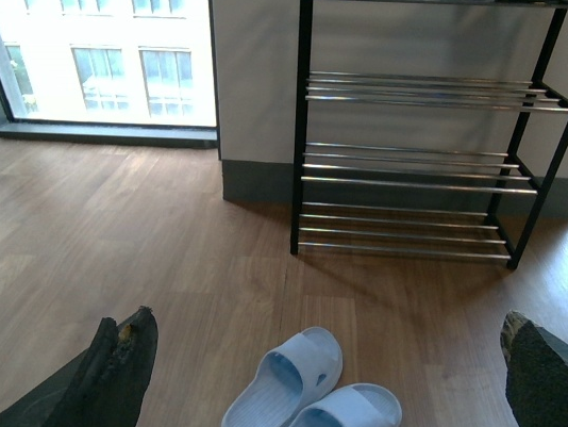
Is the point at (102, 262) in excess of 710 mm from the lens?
yes
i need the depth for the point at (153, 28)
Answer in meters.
1.50 m
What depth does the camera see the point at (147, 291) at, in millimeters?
836 mm
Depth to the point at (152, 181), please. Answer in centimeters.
125 cm
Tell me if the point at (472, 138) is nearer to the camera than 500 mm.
no
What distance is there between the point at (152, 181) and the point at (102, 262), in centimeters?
39 cm
